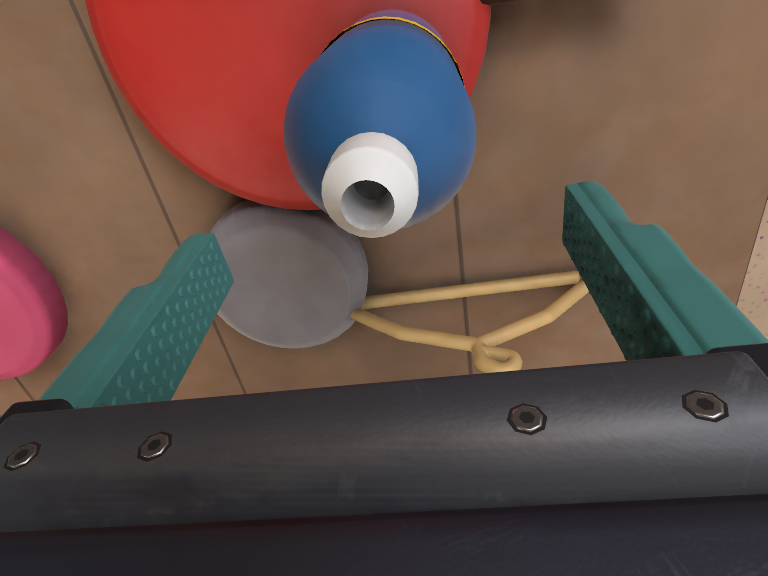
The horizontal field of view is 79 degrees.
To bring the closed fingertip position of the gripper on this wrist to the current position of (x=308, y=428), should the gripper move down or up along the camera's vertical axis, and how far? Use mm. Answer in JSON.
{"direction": "down", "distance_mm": 36}

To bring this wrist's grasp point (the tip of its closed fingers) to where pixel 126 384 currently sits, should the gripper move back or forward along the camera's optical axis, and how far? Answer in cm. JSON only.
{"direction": "back", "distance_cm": 4.8}

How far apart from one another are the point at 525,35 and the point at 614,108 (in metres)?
0.087

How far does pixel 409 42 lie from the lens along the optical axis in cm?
16.4

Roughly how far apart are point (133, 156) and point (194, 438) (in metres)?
0.383

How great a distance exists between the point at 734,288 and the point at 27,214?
0.637 meters

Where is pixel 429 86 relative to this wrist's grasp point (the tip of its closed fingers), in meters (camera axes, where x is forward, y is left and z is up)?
(0.010, -0.015, 0.053)

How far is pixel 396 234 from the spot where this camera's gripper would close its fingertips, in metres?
0.259

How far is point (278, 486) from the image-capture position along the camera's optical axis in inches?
2.22

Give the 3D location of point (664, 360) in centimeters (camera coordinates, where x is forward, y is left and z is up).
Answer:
(6.2, -3.7, -1.0)

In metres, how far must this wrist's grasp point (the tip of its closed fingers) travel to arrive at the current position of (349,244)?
0.241

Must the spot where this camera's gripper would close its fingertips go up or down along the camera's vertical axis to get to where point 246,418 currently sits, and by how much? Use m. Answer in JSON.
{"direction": "down", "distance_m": 0.035}

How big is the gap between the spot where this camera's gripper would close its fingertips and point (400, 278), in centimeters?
28.2

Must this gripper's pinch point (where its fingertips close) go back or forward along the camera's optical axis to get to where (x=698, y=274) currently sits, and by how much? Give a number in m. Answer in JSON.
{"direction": "back", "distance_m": 0.057}

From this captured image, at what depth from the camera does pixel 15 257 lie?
0.416 meters

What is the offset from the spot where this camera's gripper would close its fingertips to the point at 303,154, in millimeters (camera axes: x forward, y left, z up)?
(23, 31, 33)

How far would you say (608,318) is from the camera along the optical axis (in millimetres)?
114

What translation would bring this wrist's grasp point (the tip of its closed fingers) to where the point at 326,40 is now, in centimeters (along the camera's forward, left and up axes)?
(13.9, 3.6, 13.7)

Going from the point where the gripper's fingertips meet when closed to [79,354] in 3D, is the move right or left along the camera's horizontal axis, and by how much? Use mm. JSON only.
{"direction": "left", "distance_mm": 71}

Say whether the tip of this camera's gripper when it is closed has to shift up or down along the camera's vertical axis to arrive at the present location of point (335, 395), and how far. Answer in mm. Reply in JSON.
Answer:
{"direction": "down", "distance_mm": 32}
